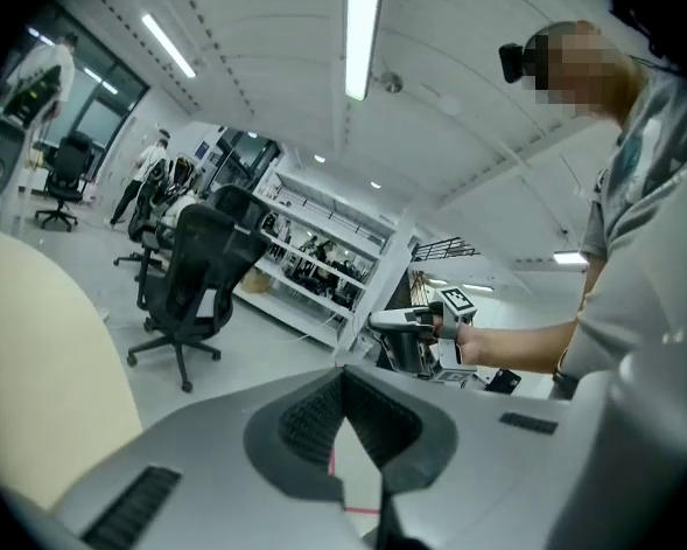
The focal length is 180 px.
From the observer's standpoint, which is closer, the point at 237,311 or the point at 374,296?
the point at 237,311

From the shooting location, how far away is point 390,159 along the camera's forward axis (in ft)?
7.930

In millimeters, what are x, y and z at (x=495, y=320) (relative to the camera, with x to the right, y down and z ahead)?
(3973, 1175, 3667)

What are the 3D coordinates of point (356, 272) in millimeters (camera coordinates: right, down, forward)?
(183, -34, 2492)

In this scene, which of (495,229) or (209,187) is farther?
(209,187)

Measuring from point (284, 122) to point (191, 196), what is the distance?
2.203 metres

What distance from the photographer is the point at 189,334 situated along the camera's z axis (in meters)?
0.791

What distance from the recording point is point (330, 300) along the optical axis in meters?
2.487

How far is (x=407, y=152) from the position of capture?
208.8cm

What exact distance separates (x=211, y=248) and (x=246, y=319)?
157.1 cm

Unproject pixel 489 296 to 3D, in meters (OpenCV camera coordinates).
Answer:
(4.108, 0.575, 4.089)

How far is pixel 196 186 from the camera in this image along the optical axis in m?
3.636

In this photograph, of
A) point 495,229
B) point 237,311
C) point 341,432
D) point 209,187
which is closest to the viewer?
point 341,432

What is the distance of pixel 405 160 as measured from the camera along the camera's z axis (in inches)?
89.75

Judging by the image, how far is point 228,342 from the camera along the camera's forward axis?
1.410 metres

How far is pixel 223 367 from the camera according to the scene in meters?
1.112

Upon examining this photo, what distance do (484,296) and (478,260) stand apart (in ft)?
3.543

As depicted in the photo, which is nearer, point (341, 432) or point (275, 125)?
point (341, 432)

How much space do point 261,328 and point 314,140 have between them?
3.103 metres

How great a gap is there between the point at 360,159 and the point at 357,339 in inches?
117.50

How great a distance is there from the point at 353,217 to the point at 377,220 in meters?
0.514

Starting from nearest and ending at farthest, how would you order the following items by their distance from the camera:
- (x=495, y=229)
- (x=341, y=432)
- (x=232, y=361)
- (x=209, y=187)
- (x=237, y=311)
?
(x=341, y=432) < (x=232, y=361) < (x=237, y=311) < (x=495, y=229) < (x=209, y=187)

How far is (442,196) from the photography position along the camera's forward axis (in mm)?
2589
